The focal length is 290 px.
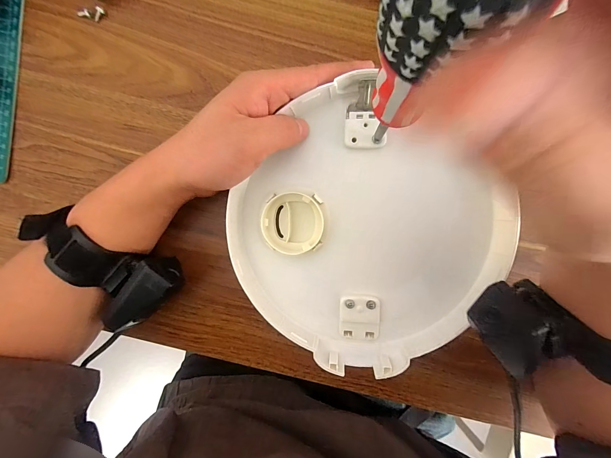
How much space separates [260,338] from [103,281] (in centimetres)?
14.1

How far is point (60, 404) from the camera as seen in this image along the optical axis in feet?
0.621

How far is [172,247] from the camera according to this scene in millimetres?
268

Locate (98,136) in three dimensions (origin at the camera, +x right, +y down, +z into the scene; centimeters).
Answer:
(-18.9, -8.4, 26.2)

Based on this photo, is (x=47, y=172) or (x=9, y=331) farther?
(x=47, y=172)

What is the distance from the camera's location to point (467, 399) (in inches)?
10.88

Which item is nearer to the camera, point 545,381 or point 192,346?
point 545,381

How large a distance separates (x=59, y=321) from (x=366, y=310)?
235 mm

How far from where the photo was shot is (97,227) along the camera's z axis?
205 millimetres

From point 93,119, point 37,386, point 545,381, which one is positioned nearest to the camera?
point 37,386

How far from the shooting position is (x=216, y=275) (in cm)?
27.5

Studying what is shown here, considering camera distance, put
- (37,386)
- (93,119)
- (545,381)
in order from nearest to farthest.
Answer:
(37,386)
(545,381)
(93,119)

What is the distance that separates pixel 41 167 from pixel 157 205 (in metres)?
0.150

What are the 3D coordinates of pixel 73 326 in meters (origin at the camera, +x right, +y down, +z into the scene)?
(-0.181, 0.076, 0.226)

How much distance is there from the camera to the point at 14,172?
0.870ft

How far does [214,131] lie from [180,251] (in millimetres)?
135

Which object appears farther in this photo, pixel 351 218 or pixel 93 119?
pixel 93 119

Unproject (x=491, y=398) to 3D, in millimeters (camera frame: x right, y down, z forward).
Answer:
(179, 163, 277)

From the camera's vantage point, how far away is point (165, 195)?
207 millimetres

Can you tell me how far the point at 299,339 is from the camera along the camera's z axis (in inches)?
8.84

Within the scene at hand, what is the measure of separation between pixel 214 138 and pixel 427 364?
270mm

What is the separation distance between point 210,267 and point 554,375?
292 mm

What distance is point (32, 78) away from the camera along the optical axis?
10.21 inches
